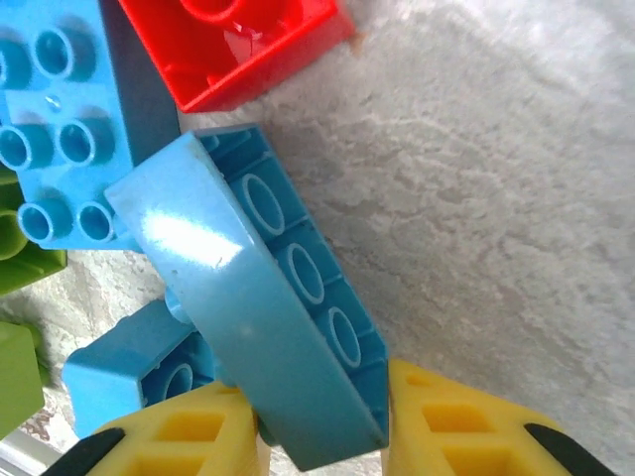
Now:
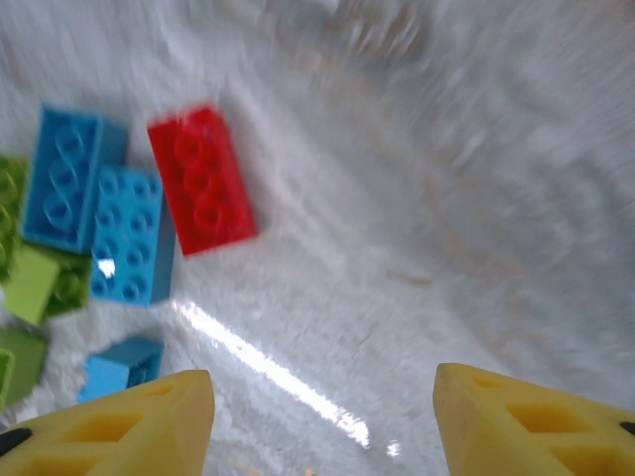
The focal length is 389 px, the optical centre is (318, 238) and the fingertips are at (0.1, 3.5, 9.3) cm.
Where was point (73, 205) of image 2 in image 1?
out of view
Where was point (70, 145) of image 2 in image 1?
out of view
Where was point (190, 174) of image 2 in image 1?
out of view
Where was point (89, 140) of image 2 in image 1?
out of view
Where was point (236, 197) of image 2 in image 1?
out of view
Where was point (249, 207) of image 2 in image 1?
out of view
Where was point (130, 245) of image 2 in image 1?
[65, 116]
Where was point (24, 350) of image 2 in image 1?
[3, 345]
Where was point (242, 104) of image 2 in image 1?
out of view
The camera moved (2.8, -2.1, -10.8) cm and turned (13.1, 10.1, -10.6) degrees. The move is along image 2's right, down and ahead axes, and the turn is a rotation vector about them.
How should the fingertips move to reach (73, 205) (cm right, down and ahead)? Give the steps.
Match in image 1: out of view, so can't triangulate
Estimated depth: about 18.3 cm
Right of the camera: about -11.7 cm
Down from the camera: about -1.6 cm
Offset = (right, down, depth) - fingertips = (-11.7, -1.6, 18.3) - (0.1, 3.5, 9.3) = (-11.8, -5.1, 9.0) cm
Between the fingers? no
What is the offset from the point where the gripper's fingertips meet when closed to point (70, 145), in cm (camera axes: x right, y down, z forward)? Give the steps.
Match in image 1: out of view, so can't triangulate
Estimated depth: about 18.3 cm
Right of the camera = (x - centre x) * depth / focal length = (70 - 318) * 18.3 / 389 = -11.7 cm
Down from the camera = (y - centre y) * depth / focal length = (145 - 238) * 18.3 / 389 = -4.4 cm
Offset = (right, down, depth) - fingertips = (-11.7, -4.4, 18.3) - (0.1, 3.5, 9.3) = (-11.8, -7.9, 9.0) cm
Between the fingers? no
